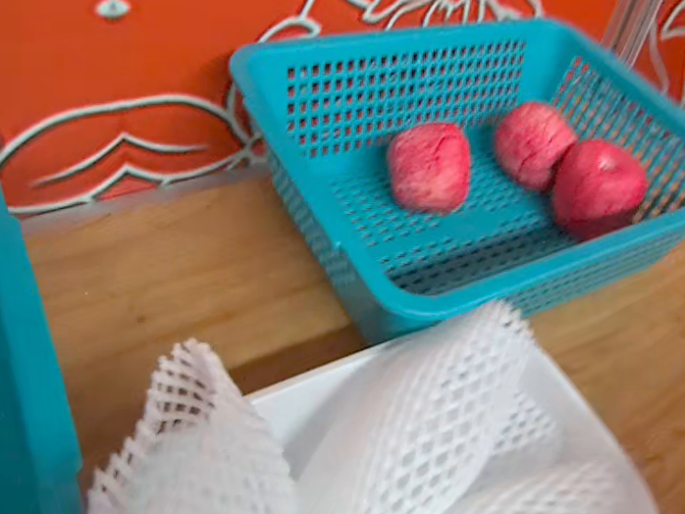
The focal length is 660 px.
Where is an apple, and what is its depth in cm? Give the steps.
Pixel: (428, 157)
Opposite edges: (428, 123), (428, 211)
Span in pixels = 211 − 123 = 88 px
True span ≈ 6.6 cm
Depth = focal length × true span / span in pixels = 660 × 6.6 / 88 = 49.5 cm
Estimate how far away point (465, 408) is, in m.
0.314
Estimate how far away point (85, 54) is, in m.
0.449
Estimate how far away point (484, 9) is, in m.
0.658
